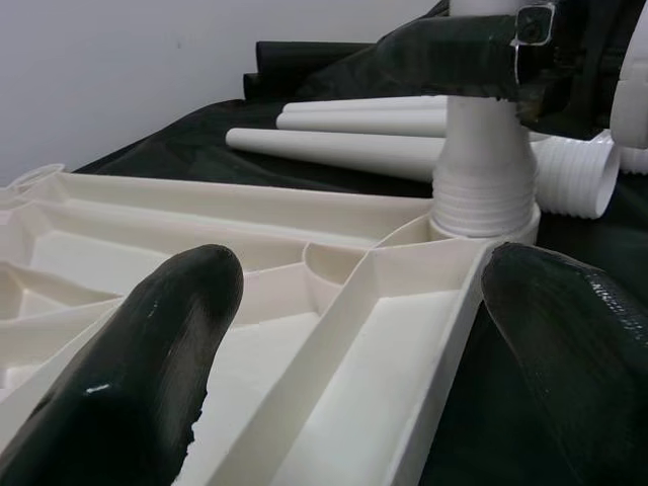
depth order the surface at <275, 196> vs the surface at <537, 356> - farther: the surface at <275, 196>
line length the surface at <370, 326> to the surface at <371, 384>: 1.3 inches
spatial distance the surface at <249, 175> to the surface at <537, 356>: 13.4 inches
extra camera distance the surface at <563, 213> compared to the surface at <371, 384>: 3.3 inches
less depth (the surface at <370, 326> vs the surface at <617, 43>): the surface at <617, 43>
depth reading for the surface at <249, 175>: 15.3 inches
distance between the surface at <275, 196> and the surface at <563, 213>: 7.0 inches
